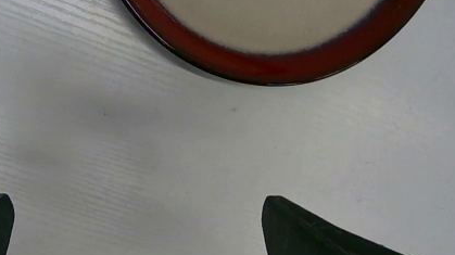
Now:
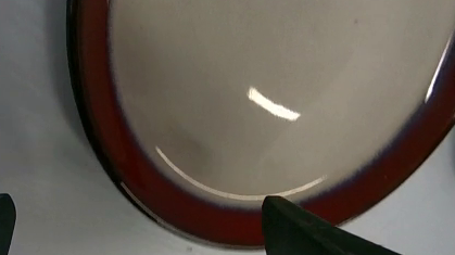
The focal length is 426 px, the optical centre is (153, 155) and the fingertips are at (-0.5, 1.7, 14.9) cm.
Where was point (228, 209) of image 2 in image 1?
[252, 55]
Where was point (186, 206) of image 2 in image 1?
[210, 52]
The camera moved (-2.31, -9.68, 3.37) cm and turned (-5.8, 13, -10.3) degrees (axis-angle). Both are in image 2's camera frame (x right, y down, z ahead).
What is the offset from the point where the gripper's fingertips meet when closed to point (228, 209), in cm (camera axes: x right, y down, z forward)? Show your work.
Same point in image 1: (252, 55)
Lens distortion: small
Without the rotation = (252, 55) rotated by (5.8, -13, 10.3) degrees = (175, 23)
Disparity in y = 23 − 209 = -186 px
Pixels from centre = 23 − 155 = -132 px
Depth = (focal length × move down − pixels from centre × move ahead) / disparity = (426 × (-9.68) − (-132) × 3.37) / (-186) = (-4123.68 − (-444.84)) / (-186) = -3678.84 / (-186) = 19.8 cm
Right of the camera = (x − centre x) × depth / focal length = (228 − 153) × 19.8 / 426 = 3.5 cm
Down from the camera = (y − centre y) × depth / focal length = (209 − 155) × 19.8 / 426 = 2.5 cm
From the fingertips = (right, down, depth) − fingertips = (3.5, 2.5, 19.8) − (-0.5, 1.7, 14.9) = (4.0, 0.8, 4.9) cm
Between the fingers? no
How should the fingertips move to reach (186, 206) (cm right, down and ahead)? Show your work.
Same point in image 1: (210, 52)
Lens distortion: small
Without the rotation = (210, 52) rotated by (5.8, -13, 10.3) degrees = (135, 10)
Disparity in y = 10 − 206 = -196 px
Pixels from centre = 10 − 155 = -145 px
Depth = (focal length × move down − pixels from centre × move ahead) / disparity = (426 × (-9.68) − (-145) × 3.37) / (-196) = (-4123.68 − (-488.65)) / (-196) = -3635.03 / (-196) = 18.5 cm
Right of the camera = (x − centre x) × depth / focal length = (186 − 153) × 18.5 / 426 = 1.4 cm
Down from the camera = (y − centre y) × depth / focal length = (206 − 155) × 18.5 / 426 = 2.2 cm
From the fingertips = (right, down, depth) − fingertips = (1.4, 2.2, 18.5) − (-0.5, 1.7, 14.9) = (1.9, 0.5, 3.6) cm
Between the fingers? no
